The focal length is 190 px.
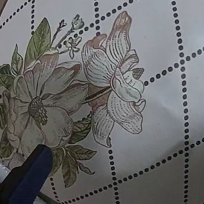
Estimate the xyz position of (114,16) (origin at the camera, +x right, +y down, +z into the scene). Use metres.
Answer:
(0.008, -0.062, 0.130)

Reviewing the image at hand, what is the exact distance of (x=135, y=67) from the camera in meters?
0.131

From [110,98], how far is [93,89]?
14 mm

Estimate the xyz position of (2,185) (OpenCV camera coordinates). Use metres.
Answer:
(-0.046, 0.038, 0.073)

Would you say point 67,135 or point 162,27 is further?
point 67,135

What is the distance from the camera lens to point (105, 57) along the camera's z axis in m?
0.135

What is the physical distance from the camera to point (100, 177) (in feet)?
0.489

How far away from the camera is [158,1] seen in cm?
12.0

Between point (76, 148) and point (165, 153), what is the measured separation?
2.70 inches

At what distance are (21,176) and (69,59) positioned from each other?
9.1 cm

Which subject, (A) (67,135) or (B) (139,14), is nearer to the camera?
(B) (139,14)

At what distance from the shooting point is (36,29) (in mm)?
148

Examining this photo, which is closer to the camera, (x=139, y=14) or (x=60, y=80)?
(x=139, y=14)

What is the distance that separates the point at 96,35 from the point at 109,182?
0.115m

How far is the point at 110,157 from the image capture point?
144mm

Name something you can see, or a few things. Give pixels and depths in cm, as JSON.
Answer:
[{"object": "tablecloth", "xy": [191, 2], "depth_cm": 11.4}]

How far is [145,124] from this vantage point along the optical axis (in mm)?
134

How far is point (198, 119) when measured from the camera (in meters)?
0.124
